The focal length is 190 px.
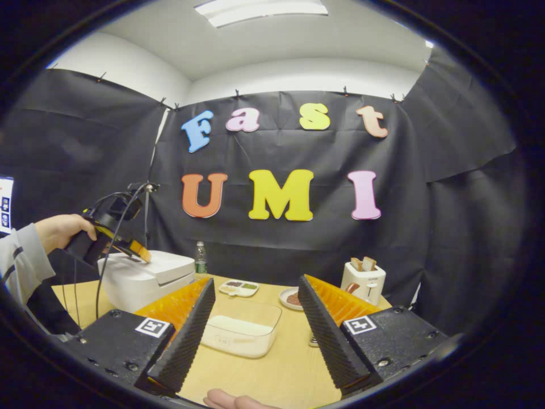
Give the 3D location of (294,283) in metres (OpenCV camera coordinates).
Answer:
(0.136, 0.494, 0.924)

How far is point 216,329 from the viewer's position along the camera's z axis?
0.872 ft

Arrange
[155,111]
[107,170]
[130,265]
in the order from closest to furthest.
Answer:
[130,265]
[107,170]
[155,111]

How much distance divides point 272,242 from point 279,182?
387 millimetres

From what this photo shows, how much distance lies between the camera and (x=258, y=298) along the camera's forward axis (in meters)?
0.636

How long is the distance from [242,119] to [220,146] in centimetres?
27.2

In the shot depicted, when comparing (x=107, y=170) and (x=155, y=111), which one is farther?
(x=155, y=111)

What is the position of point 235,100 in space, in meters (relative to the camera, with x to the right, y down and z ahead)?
(-0.256, -0.919, 1.172)

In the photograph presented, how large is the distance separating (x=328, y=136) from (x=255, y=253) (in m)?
0.904

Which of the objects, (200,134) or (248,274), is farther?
(200,134)

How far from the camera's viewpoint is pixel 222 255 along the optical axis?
0.987 meters

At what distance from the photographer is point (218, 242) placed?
1001 mm

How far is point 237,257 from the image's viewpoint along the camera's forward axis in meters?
0.983

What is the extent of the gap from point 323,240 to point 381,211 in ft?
1.263

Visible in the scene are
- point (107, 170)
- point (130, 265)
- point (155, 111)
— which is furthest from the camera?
point (155, 111)

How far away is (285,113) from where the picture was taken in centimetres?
109.3

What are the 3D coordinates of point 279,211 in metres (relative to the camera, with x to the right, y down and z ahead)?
(0.040, 0.044, 1.000)

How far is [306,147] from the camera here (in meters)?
1.027

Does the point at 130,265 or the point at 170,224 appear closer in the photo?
the point at 130,265

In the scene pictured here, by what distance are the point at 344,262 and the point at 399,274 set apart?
39.3 centimetres

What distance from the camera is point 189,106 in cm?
123.4

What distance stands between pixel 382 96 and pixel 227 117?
4.309ft

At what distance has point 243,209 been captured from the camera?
3.346ft
